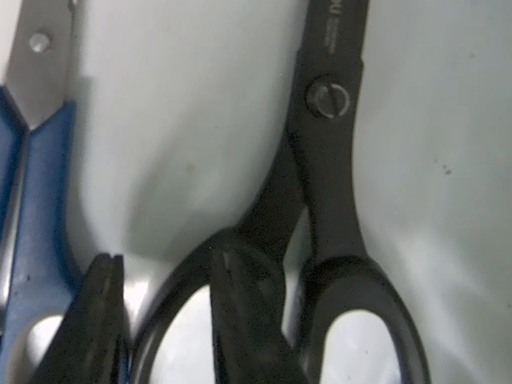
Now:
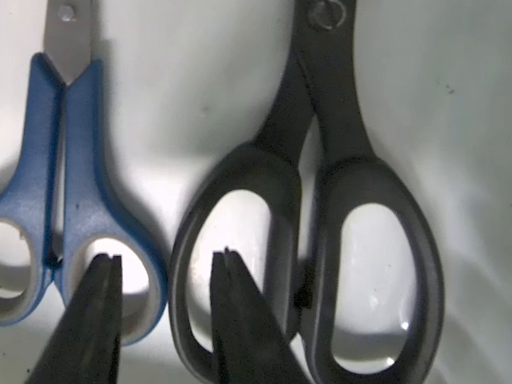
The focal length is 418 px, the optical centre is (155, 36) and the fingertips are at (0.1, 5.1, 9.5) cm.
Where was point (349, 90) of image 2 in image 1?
[345, 185]
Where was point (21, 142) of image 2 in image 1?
out of view
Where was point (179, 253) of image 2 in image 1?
[142, 353]
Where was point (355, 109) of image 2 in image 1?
[350, 205]
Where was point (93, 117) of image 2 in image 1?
[59, 170]
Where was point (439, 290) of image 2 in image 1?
out of view
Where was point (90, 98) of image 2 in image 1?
[57, 147]
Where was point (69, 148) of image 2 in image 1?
[24, 207]
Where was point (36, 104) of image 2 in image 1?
out of view
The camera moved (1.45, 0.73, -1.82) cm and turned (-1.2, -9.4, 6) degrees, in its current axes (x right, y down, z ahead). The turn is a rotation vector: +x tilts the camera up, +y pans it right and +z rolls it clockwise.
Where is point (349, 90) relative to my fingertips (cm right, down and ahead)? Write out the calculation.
Match in image 1: (345, 185)
Lens distortion: small
Without the rotation = (345, 185) rotated by (1.2, 9.4, -6) degrees = (450, 163)
Parallax in x = 450 − 349 = 101 px
Pixels from centre = 450 − 155 = 295 px
Depth = (focal length × move right − pixels from centre × move ahead) / parallax = (418 × 1.45 − 295 × (-1.82)) / 101 = (606.1 − (-536.9)) / 101 = 1143 / 101 = 11.3 cm
Right of the camera = (x − centre x) × depth / focal length = (349 − 155) × 11.3 / 418 = 5.2 cm
Down from the camera = (y − centre y) × depth / focal length = (90 − 36) × 11.3 / 418 = 1.5 cm
Offset = (right, down, depth) − fingertips = (5.2, 1.5, 11.3) − (0.1, 5.1, 9.5) = (5.1, -3.6, 1.8) cm
Between the fingers? no
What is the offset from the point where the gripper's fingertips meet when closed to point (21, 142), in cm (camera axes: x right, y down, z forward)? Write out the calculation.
Match in image 1: out of view, so can't triangulate
Estimated depth ≈ 11.9 cm
Right of the camera ≈ -3.8 cm
Down from the camera ≈ 2.8 cm
Offset = (right, down, depth) − fingertips = (-3.8, 2.8, 11.9) − (0.1, 5.1, 9.5) = (-3.9, -2.3, 2.4) cm
Between the fingers? no
